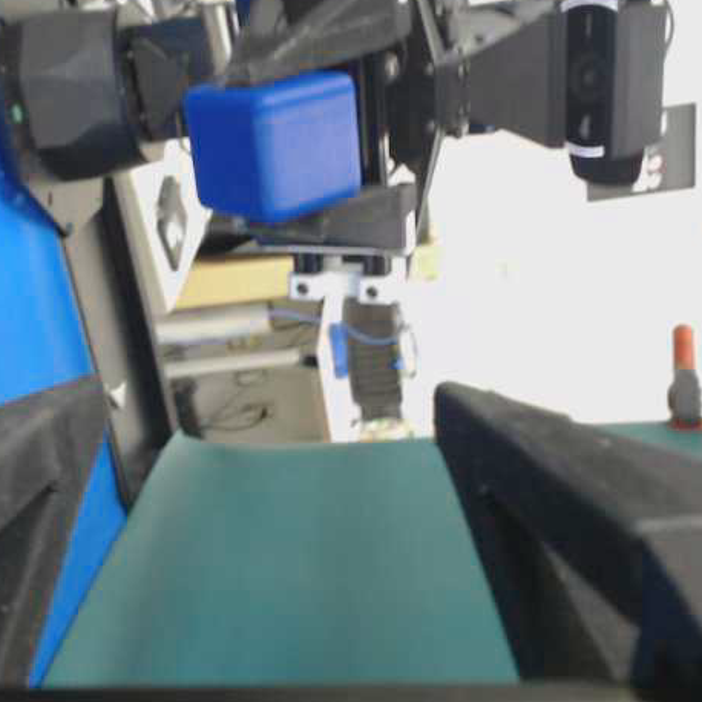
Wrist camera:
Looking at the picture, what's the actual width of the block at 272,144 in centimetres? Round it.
around 5 cm
